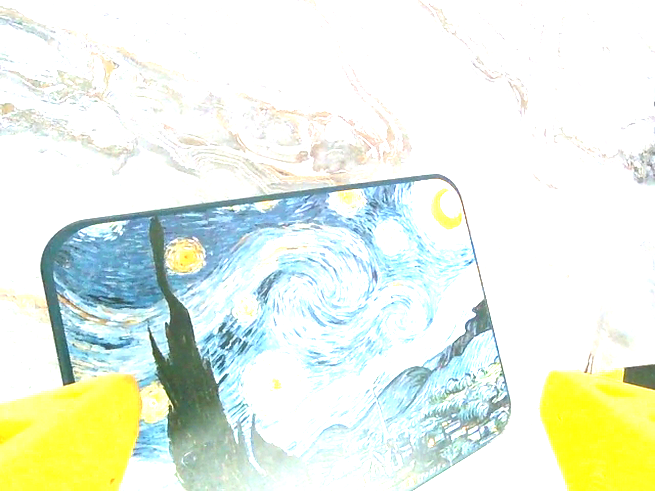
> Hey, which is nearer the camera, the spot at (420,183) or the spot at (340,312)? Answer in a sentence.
The nearer to the camera, of the spot at (420,183) and the spot at (340,312), is the spot at (340,312).
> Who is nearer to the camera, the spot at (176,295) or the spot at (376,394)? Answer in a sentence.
Of the spot at (376,394) and the spot at (176,295), the one nearer the lens is the spot at (176,295).
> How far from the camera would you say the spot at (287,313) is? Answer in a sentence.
Seen from the camera, the spot at (287,313) lies at a depth of 0.149 meters.
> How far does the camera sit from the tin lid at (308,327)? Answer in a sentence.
The range from the camera to the tin lid at (308,327) is 0.152 meters.
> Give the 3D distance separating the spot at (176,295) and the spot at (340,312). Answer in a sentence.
A straight line from the spot at (176,295) to the spot at (340,312) would be 0.061 meters long.
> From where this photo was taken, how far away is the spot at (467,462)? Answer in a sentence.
The depth at the spot at (467,462) is 0.268 meters.
